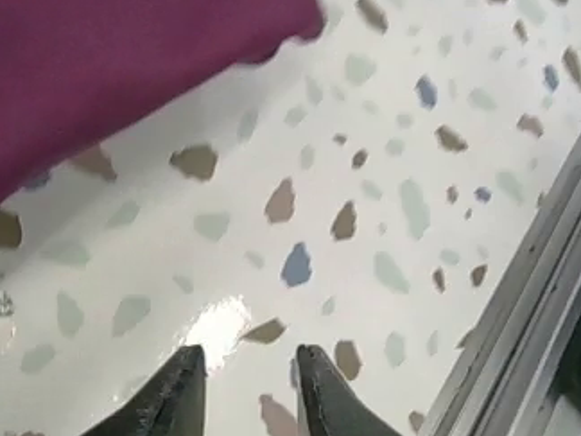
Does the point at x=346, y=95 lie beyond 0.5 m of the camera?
no

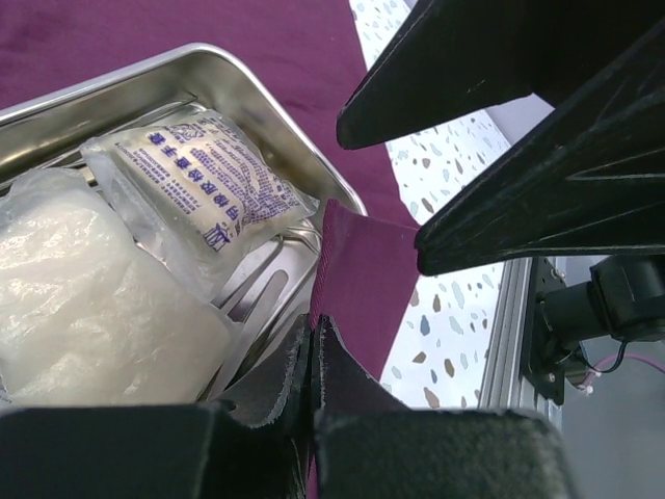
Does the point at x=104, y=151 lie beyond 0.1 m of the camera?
yes

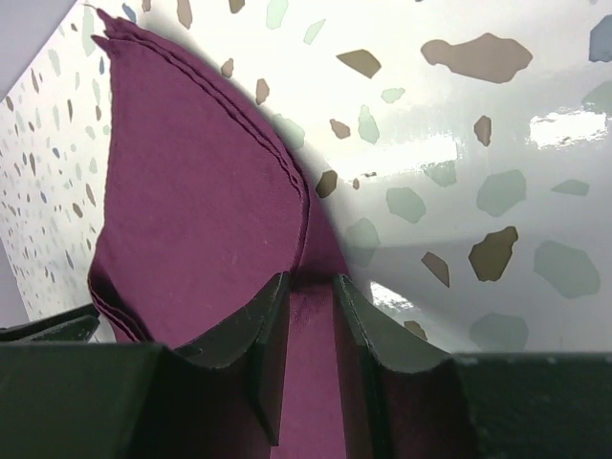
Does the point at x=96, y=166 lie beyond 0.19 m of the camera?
yes

